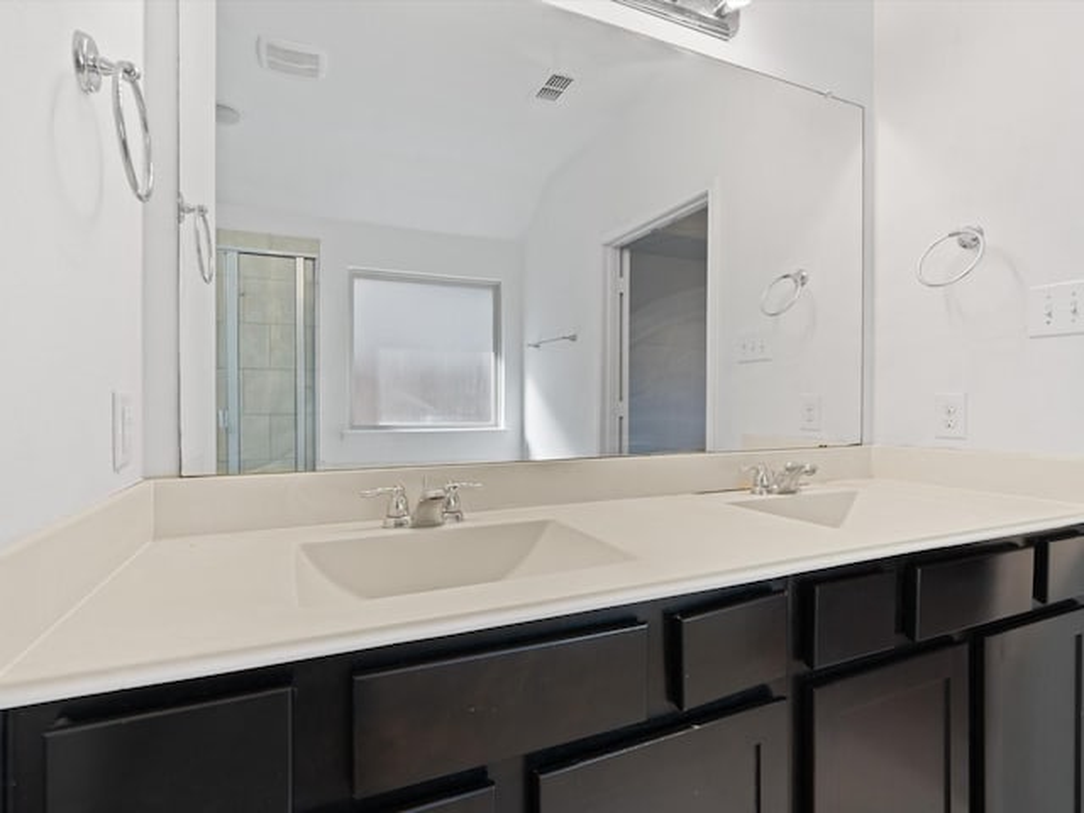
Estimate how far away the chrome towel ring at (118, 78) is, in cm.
69.1
